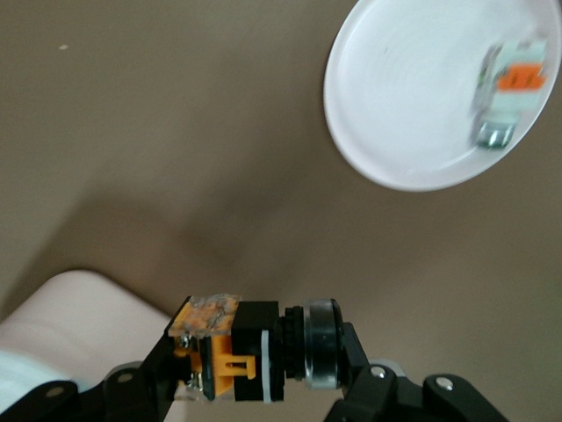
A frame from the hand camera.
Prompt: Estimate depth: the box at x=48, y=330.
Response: Around 29.7 cm.

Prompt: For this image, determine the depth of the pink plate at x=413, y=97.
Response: 29.2 cm, roughly.

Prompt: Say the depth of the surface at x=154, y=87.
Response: It's about 29.5 cm away.

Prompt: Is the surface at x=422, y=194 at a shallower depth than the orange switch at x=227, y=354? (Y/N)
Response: N

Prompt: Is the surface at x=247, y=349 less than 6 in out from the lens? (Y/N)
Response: Y

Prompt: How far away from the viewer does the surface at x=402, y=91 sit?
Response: Depth: 29.0 cm.

